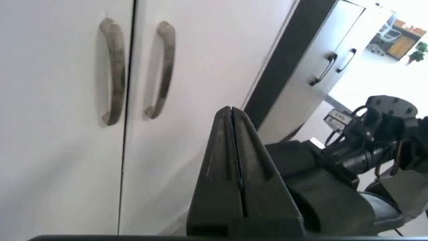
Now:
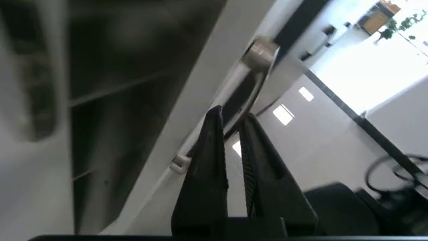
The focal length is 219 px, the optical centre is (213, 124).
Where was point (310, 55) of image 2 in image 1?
[318, 80]
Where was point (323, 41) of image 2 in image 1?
[328, 67]
